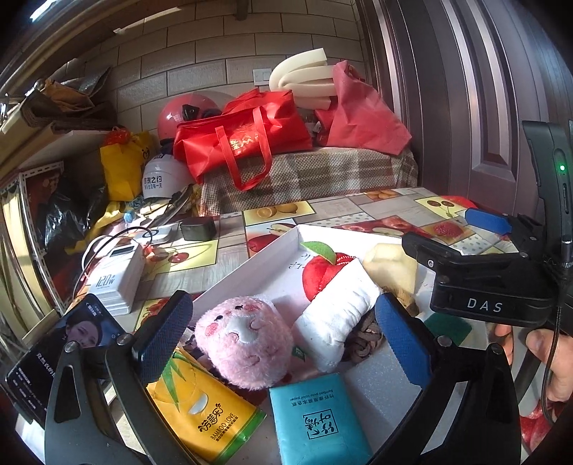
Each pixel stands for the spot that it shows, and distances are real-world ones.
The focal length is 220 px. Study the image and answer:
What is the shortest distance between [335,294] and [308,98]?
2.387 ft

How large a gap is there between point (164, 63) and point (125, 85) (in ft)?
0.71

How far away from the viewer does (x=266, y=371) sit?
0.359 feet

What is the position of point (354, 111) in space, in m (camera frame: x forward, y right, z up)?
(0.591, 0.221, 0.387)

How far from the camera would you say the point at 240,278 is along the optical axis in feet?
0.79

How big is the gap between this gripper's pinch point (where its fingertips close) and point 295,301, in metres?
0.12

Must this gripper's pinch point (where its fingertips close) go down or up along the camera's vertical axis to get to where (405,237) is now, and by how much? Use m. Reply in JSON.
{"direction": "up", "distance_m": 0.033}

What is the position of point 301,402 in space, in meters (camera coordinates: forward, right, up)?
(0.105, 0.011, -0.103)

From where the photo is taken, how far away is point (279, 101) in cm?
56.7

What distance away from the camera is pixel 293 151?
0.64 m

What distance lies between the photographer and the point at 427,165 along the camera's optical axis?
67.1 cm

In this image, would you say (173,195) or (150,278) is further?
(173,195)

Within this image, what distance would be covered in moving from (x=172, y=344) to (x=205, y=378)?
0.05 metres

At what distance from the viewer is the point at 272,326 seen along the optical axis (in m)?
0.13

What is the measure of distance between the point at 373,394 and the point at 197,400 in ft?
0.36

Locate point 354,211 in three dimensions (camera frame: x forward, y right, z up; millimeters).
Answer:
(480, 161, 53)

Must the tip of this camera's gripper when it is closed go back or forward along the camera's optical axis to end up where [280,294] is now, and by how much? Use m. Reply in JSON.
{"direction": "forward", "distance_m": 0.120}

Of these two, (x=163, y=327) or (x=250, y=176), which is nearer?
(x=163, y=327)

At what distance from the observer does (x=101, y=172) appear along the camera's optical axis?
1.875ft

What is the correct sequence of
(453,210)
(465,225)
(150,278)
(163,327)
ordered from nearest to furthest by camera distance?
(163,327) < (150,278) < (465,225) < (453,210)

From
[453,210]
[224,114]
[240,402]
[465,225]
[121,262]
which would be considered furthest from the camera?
[224,114]

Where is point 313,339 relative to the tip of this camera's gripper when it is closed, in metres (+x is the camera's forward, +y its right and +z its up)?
(0.009, 0.021, -0.038)

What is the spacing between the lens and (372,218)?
441mm

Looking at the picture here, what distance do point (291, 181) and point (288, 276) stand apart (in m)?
0.42

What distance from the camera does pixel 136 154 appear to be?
0.63 meters

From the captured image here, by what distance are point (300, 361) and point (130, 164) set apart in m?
0.80

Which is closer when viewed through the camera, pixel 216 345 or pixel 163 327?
pixel 163 327
